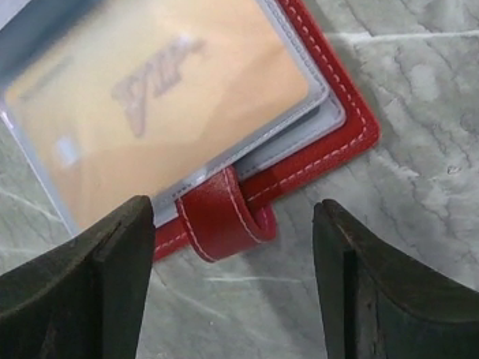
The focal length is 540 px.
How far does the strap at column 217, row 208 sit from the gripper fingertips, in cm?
0.7cm
